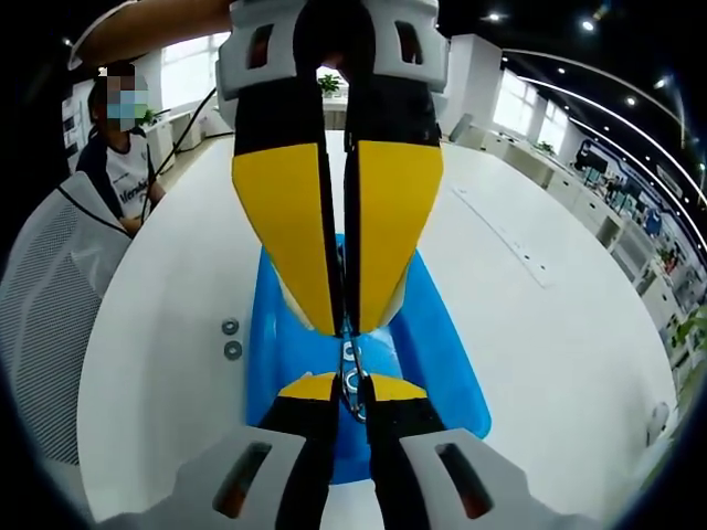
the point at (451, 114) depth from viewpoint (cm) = 304
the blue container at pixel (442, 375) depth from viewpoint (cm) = 13
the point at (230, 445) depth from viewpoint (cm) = 4
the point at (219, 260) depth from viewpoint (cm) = 22
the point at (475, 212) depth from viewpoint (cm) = 37
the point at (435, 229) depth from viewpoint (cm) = 31
